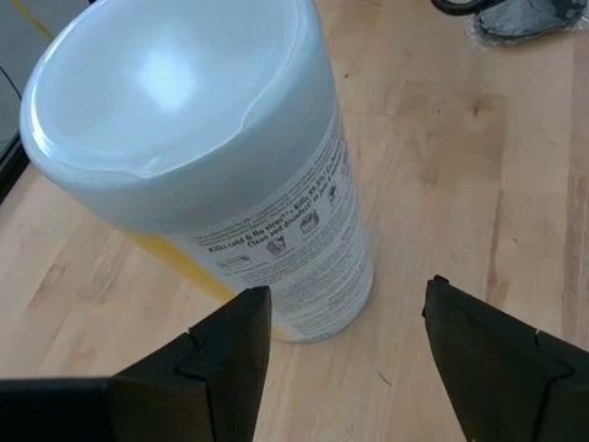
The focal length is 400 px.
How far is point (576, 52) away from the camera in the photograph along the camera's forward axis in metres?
0.340

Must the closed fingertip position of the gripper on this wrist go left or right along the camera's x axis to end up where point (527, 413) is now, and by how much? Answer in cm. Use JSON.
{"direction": "right", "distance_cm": 2.3}

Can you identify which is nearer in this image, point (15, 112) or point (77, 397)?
point (77, 397)

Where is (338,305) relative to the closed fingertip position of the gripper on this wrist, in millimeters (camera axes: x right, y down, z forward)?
(12, 30, 129)

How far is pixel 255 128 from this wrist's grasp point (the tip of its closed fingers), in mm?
52

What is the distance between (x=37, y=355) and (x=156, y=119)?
0.311 m

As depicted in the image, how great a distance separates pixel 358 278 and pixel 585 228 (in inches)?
6.70

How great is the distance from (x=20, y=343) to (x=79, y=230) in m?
0.109

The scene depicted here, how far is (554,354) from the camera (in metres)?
0.063

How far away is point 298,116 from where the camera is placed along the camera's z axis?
0.120m

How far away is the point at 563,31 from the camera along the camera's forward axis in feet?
1.163

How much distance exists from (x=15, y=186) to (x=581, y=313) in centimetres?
53.9

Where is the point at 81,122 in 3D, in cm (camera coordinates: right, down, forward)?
(-6.7, -3.1, 12.7)

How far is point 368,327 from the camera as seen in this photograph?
0.910ft

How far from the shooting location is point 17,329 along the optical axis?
13.89 inches

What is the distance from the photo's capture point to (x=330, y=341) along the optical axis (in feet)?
0.917

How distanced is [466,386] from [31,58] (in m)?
2.745

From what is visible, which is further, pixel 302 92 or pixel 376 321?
pixel 376 321

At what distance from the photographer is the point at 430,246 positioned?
293 mm

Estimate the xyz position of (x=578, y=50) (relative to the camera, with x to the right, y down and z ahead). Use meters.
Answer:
(0.252, -0.151, 0.340)

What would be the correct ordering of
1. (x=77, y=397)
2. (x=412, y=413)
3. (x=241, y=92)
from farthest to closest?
(x=412, y=413) → (x=241, y=92) → (x=77, y=397)

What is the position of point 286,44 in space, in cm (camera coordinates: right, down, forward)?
(-0.2, -5.2, 11.9)

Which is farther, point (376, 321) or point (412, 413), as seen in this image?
point (376, 321)

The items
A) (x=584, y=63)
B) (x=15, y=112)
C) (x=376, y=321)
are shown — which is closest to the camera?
(x=376, y=321)

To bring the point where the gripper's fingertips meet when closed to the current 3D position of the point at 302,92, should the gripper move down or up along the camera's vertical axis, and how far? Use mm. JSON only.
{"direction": "up", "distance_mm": 58}

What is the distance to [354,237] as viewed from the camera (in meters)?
0.203

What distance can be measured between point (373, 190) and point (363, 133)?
62 mm
